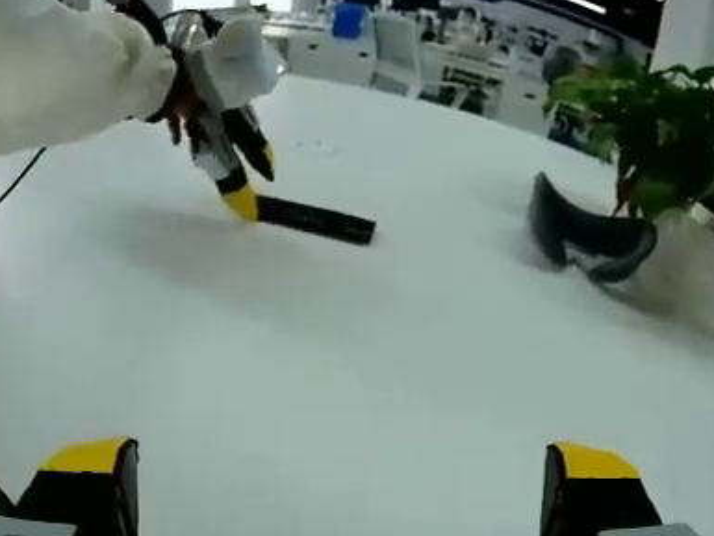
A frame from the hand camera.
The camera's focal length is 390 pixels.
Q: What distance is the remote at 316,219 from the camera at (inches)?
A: Maybe 15.9 in.
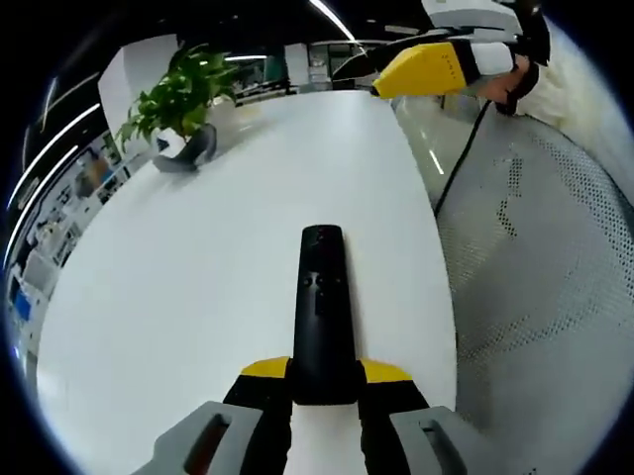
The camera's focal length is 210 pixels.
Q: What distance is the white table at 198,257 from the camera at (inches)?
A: Maybe 8.3 in.
